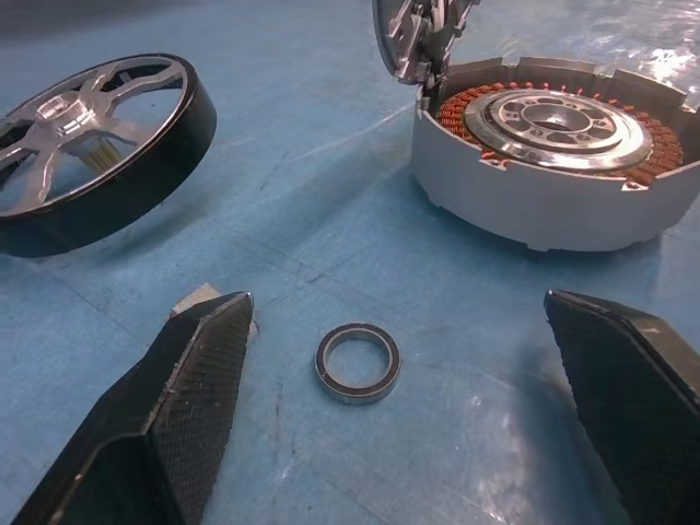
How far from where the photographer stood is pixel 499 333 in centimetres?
10.9

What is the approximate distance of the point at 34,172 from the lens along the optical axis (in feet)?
0.407

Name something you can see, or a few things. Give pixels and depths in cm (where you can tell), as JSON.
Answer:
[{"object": "housing", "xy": [93, 152], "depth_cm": 14.0}, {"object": "small dark ring", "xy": [359, 363]}]

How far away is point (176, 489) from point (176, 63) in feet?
0.453

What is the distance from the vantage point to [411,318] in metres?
0.113

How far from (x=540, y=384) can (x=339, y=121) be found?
14.7 centimetres

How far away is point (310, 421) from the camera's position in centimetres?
9.2

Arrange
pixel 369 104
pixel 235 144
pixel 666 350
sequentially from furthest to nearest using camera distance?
pixel 369 104 > pixel 235 144 > pixel 666 350

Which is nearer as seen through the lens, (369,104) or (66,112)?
(66,112)

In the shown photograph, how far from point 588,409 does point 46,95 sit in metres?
0.198

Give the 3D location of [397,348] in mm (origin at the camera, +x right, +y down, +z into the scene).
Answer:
(11, 20, 103)

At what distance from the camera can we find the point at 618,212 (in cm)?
11.2

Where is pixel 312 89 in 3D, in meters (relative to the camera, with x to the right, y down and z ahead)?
(-0.021, -0.095, 0.230)

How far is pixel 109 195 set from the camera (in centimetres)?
11.6

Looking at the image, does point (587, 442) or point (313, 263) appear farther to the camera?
point (313, 263)

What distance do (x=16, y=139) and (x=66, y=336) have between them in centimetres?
9.3

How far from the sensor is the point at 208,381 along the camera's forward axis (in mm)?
74

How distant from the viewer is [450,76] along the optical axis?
158 millimetres
